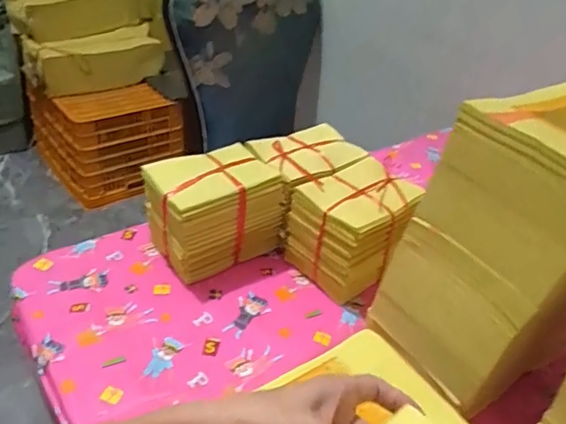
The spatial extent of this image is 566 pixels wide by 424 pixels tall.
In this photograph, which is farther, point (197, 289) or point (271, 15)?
point (271, 15)

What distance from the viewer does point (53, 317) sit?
25.41 inches

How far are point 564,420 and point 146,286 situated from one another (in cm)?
49.9

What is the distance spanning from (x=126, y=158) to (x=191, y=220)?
55.02 inches

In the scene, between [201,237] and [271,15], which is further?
[271,15]

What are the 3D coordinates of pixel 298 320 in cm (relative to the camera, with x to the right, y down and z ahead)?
(2.1, 14.2, 67.6)

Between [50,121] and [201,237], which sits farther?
[50,121]

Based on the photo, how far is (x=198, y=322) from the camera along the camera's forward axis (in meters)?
0.655

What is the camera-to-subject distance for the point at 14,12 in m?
1.930

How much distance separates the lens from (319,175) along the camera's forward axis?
0.728m

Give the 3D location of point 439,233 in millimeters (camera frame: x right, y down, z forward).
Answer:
(168, 23, 555)

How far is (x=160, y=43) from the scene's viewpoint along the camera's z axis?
6.663ft

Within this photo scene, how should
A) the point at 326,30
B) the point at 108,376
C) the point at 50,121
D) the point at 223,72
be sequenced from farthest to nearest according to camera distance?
the point at 50,121 → the point at 326,30 → the point at 223,72 → the point at 108,376

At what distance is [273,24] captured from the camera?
1.361 metres

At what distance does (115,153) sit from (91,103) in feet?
0.697

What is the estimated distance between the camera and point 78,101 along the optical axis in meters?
1.929

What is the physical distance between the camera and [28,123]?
7.111ft

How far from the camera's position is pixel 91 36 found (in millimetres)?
1917

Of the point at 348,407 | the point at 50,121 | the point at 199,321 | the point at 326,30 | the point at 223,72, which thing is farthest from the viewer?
the point at 50,121

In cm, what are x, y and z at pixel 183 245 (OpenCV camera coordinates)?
(-12.9, 4.4, 66.9)

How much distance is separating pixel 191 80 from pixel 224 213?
0.748m

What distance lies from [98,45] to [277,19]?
2.975 feet

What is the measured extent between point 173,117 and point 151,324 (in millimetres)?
1378
